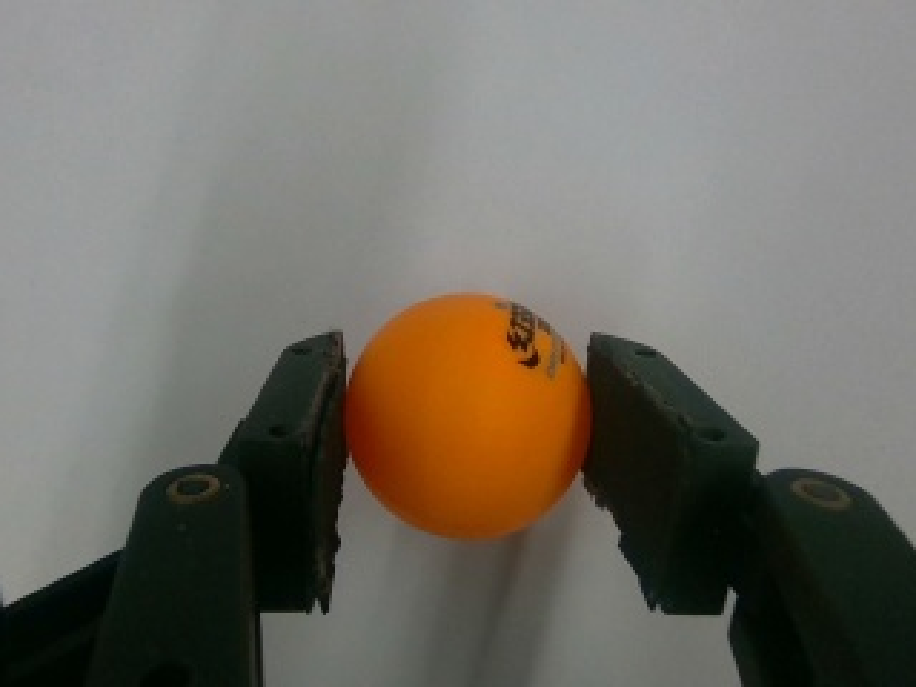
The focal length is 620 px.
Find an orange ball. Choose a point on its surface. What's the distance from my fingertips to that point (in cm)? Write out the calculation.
Where the fingertips would meet: at (465, 385), depth ≈ 11.4 cm
Orange ball: at (468, 393), depth ≈ 7.9 cm
Ahead = object depth − fingertip depth = 7.9 − 11.4 = -3.5 cm
Right of the fingertips ≈ -0.3 cm
Down from the fingertips ≈ -0.1 cm
Distance = √(ahead² + right² + down²) = √((-3.5)² + (-0.3)² + (-0.1)²) = 3.5 cm
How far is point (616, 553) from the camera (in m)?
0.137
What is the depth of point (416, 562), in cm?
14.5
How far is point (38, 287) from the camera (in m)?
0.172
